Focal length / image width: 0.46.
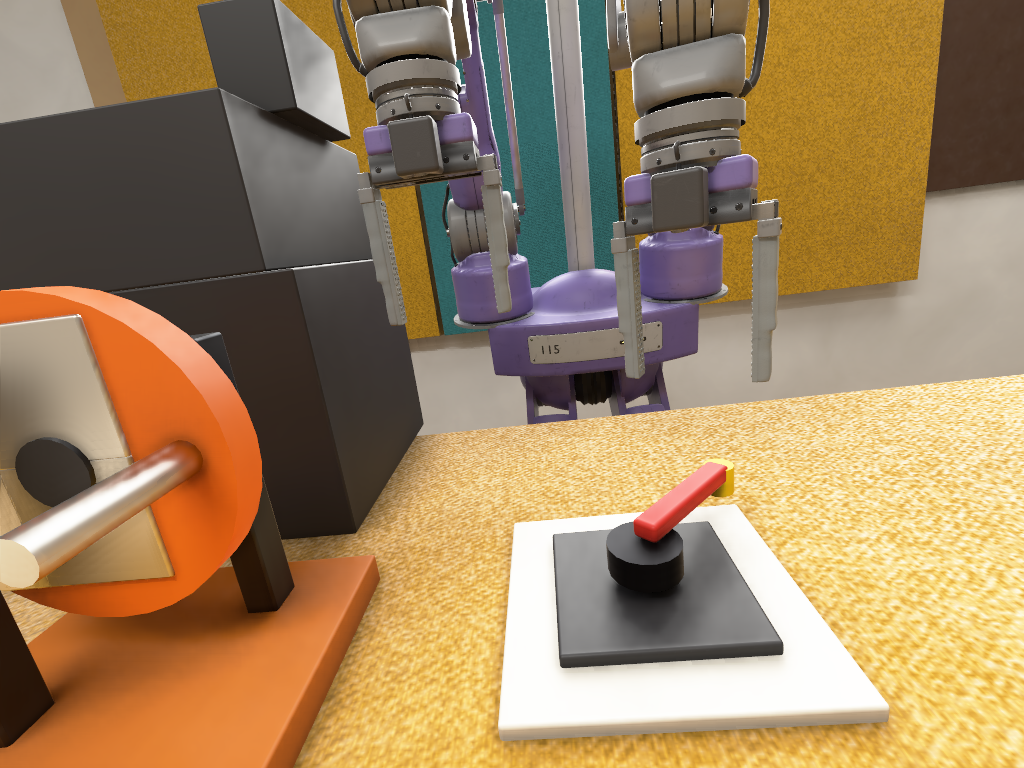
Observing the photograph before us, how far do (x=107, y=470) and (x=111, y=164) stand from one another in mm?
237

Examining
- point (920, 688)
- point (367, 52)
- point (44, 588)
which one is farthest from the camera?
point (367, 52)

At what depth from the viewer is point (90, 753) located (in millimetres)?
222

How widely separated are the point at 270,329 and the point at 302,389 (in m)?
0.050

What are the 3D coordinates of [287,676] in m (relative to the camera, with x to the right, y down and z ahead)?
(-0.115, 0.149, 0.251)

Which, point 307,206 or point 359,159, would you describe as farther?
point 359,159

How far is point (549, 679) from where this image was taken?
0.243 metres

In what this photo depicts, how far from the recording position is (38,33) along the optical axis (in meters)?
1.785

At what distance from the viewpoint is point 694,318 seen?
87.1 cm

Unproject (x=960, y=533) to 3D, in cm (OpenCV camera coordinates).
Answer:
(29.2, 9.7, 32.0)

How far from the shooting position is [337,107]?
474 millimetres

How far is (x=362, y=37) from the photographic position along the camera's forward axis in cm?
34.5

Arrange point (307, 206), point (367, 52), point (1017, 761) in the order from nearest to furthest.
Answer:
point (1017, 761) → point (367, 52) → point (307, 206)

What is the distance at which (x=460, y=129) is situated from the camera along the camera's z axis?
0.359 meters

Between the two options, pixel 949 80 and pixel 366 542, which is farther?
pixel 949 80

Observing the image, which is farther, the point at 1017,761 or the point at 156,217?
the point at 156,217

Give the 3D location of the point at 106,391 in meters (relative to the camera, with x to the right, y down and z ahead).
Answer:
(-0.183, 0.003, 0.222)

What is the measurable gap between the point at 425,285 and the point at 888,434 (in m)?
1.632

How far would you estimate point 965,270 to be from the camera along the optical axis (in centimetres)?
185.9

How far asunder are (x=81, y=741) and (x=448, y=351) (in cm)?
184.0

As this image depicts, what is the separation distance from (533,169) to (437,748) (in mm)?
1780

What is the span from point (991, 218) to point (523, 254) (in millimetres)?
1724

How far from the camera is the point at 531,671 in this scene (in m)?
0.249
